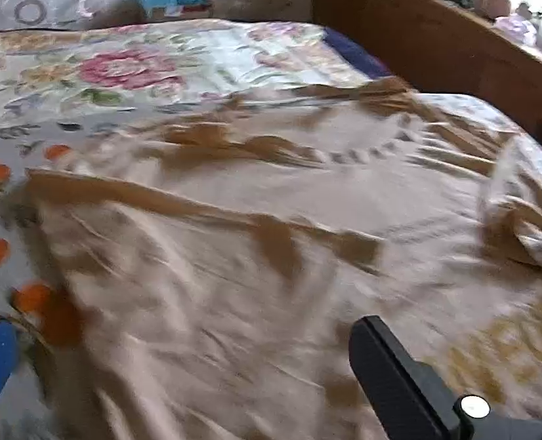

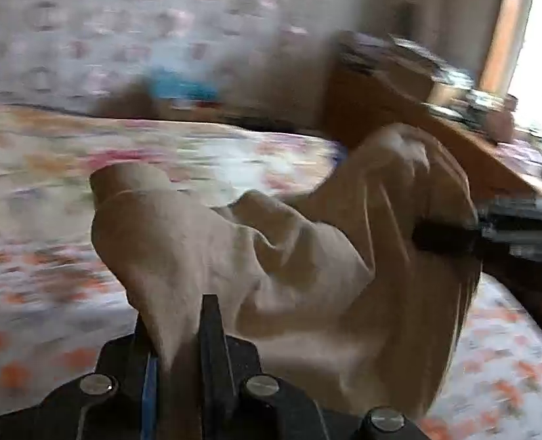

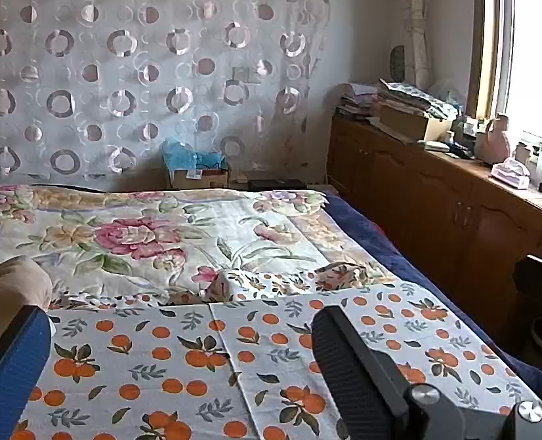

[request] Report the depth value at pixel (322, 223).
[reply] 1418 mm
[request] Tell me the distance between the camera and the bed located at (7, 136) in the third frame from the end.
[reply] 256 mm
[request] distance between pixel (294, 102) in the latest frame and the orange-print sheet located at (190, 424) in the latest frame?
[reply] 2073 mm
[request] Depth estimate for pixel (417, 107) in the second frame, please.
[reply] 1680 mm
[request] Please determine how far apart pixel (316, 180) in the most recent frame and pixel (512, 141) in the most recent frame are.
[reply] 1193 mm
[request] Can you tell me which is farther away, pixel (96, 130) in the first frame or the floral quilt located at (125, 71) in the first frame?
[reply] the floral quilt located at (125, 71) in the first frame
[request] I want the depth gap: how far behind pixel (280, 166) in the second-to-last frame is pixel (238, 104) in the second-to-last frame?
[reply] 787 mm
